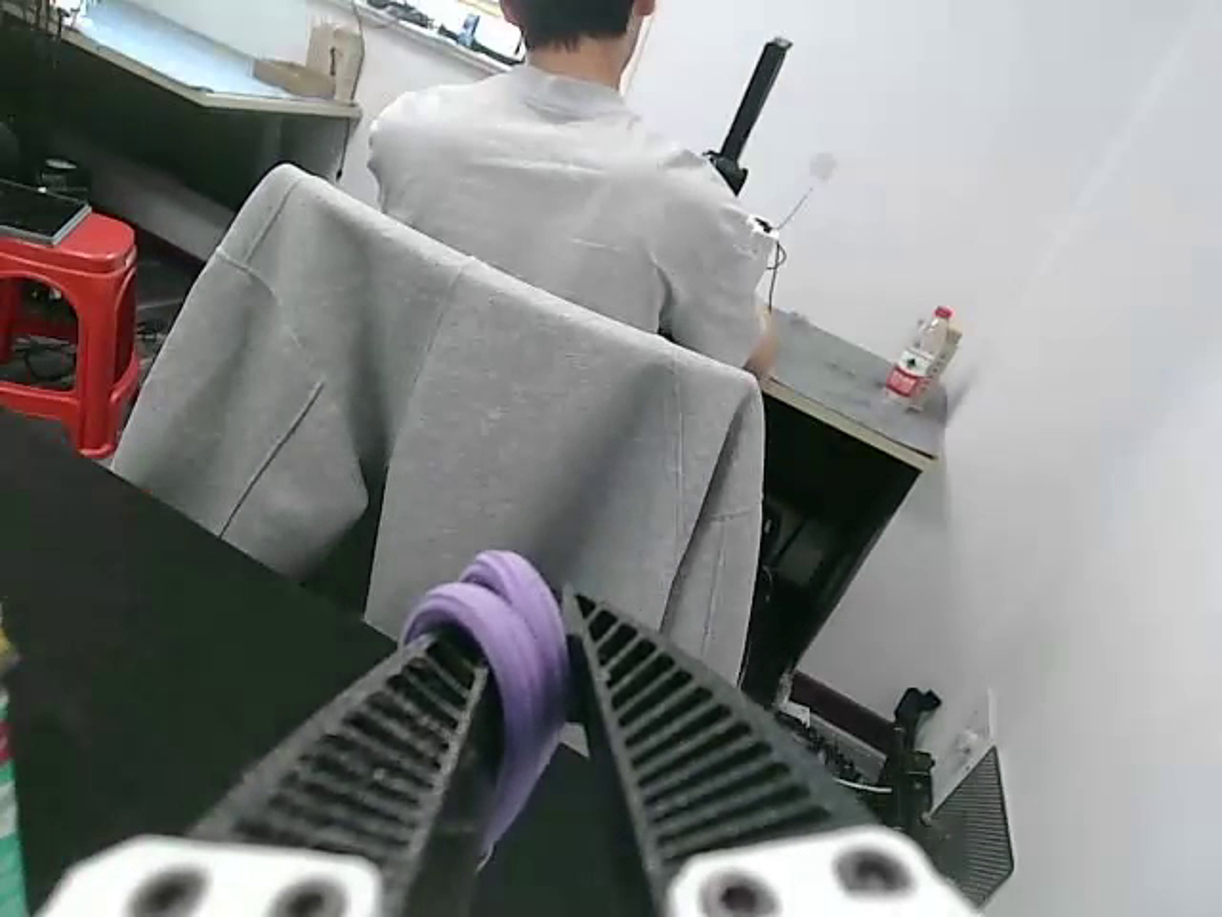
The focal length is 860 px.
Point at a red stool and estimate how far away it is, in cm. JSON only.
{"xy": [90, 266], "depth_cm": 157.6}
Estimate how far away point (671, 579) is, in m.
0.737
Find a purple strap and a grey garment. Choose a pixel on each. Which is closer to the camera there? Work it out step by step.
Purple strap: pixel (503, 602), depth: about 12.2 cm
Grey garment: pixel (354, 371), depth: about 78.3 cm
Depths: 12.2 < 78.3
Closer to the camera: purple strap
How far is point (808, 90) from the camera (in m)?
1.761
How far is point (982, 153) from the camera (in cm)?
166.6
